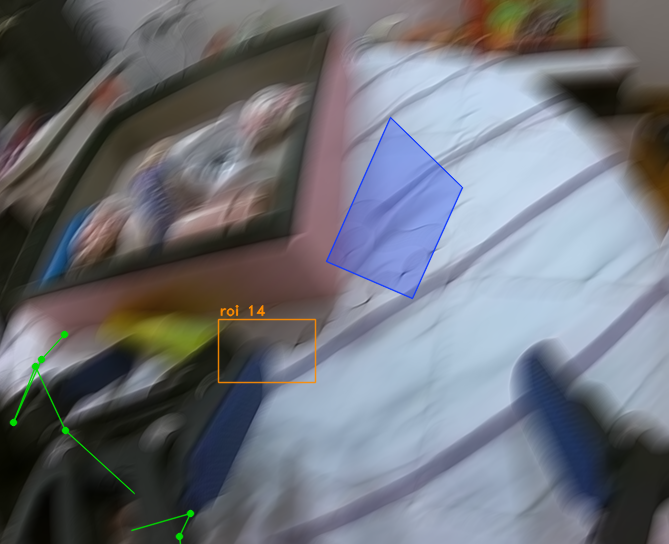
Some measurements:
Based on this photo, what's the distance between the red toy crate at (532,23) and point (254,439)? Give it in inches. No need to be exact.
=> 39 inches or so.
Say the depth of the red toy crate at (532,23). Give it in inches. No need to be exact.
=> 27 inches.
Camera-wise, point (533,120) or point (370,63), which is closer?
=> Closer: point (533,120)
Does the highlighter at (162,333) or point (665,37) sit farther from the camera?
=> Point (665,37), it's more distant.
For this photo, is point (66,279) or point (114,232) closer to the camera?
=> The nearer one is point (66,279).
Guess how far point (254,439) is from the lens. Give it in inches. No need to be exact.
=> Close to 6 inches.
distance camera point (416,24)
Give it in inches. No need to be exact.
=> The camera is 34 inches from point (416,24).
